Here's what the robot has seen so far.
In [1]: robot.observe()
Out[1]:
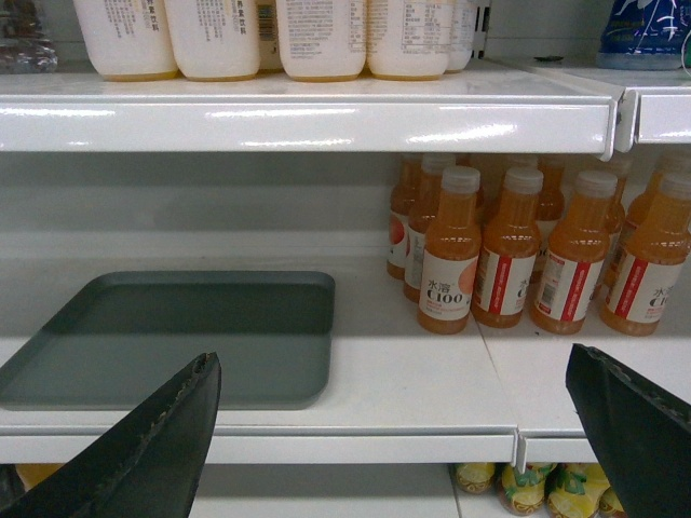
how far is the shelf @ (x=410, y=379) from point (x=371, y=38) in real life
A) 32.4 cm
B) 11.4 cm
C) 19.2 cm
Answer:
A)
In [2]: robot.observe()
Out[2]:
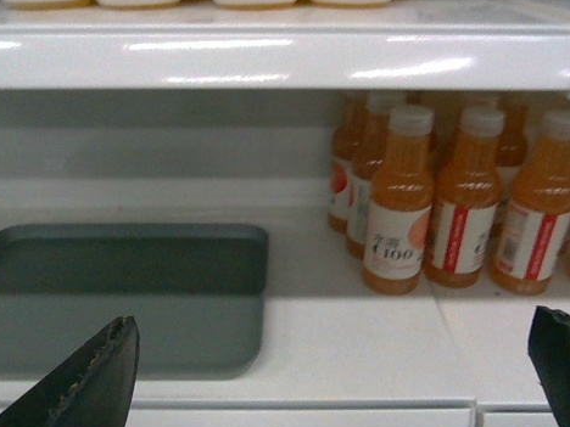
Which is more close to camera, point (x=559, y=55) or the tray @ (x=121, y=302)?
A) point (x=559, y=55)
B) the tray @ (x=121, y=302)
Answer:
A)
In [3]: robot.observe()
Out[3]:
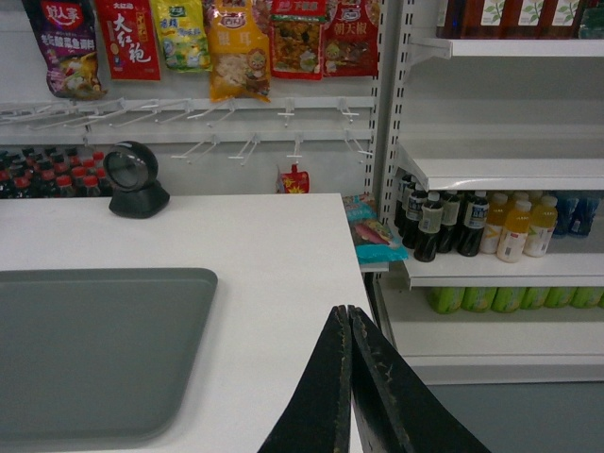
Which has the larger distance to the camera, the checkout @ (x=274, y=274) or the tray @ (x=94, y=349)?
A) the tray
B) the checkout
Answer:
B)
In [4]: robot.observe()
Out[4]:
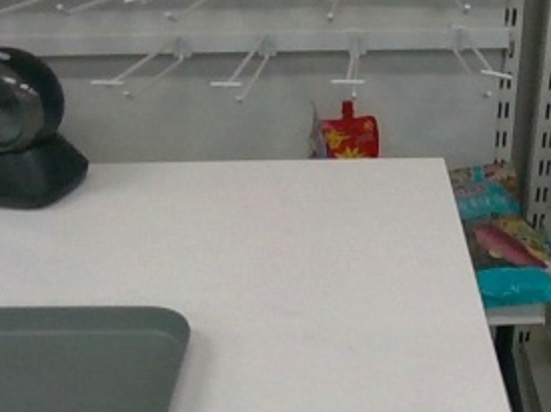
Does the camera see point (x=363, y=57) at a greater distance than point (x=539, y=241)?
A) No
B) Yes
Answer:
B)
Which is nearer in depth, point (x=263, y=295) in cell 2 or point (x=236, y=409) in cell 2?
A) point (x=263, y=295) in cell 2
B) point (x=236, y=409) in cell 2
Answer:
B)
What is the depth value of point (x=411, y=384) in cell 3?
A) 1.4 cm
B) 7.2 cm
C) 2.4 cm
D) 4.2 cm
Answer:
B)
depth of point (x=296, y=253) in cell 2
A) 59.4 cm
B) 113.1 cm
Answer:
A)
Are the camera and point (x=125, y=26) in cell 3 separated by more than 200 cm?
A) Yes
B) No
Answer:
B)
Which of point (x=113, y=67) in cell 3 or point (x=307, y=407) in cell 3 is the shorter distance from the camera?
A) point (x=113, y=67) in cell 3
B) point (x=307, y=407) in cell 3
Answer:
B)
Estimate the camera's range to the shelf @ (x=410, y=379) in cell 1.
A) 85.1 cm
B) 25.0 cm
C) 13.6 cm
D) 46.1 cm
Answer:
D)
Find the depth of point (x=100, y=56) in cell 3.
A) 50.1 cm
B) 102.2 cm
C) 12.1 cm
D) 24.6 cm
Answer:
B)
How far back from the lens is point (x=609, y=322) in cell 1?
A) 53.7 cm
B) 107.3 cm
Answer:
A)
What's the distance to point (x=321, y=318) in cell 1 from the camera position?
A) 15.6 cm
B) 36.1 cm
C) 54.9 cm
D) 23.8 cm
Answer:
C)
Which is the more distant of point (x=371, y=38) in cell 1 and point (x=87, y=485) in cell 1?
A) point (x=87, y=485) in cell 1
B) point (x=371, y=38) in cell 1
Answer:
B)
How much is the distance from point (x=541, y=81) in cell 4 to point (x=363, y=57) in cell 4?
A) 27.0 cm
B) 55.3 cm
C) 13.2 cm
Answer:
A)
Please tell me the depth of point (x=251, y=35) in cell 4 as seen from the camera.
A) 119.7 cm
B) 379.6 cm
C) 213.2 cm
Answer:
A)
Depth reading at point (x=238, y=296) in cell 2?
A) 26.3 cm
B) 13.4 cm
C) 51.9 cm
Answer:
C)
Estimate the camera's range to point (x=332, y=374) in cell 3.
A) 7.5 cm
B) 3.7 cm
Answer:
A)
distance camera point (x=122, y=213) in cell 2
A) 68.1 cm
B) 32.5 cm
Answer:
A)
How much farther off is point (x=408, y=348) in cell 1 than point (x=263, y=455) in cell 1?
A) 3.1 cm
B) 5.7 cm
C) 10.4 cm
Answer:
C)
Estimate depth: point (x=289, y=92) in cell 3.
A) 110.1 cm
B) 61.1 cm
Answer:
A)
